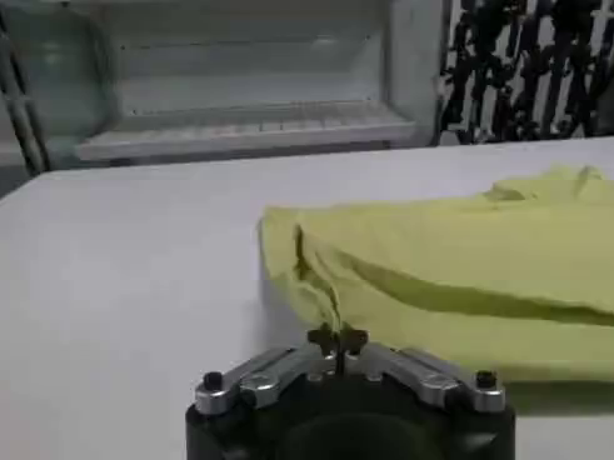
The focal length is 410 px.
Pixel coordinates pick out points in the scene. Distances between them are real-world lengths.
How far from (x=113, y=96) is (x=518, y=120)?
1288 mm

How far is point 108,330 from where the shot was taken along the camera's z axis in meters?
0.29

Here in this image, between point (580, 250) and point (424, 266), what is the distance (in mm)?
137

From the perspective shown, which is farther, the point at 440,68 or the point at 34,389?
the point at 440,68

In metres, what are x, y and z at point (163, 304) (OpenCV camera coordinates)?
(-0.109, 0.057, 0.314)

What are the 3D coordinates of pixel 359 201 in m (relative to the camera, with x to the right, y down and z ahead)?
(0.061, -0.033, 0.483)

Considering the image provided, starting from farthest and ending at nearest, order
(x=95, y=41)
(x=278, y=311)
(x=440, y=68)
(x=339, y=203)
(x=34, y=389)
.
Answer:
(x=95, y=41)
(x=440, y=68)
(x=339, y=203)
(x=278, y=311)
(x=34, y=389)

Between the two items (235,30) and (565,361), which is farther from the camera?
(235,30)

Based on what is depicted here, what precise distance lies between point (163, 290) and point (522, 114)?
1282 mm

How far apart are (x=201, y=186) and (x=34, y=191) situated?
232 millimetres

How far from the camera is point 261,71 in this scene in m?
1.37

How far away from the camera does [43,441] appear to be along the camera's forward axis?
210 millimetres

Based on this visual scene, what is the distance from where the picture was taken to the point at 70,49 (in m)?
1.13

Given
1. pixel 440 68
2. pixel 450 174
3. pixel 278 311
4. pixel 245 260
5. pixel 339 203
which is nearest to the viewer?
pixel 278 311

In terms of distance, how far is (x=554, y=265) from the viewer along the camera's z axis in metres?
0.32

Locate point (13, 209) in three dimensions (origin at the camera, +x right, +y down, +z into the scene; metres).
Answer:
(-0.361, -0.025, 0.508)

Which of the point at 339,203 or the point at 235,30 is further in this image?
the point at 235,30

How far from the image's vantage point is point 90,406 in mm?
229

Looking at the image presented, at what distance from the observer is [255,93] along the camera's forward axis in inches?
54.96

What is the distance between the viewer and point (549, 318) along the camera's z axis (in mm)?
262

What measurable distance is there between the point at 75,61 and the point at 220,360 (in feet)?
3.92

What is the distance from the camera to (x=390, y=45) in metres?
1.31

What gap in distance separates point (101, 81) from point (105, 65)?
0.05 m
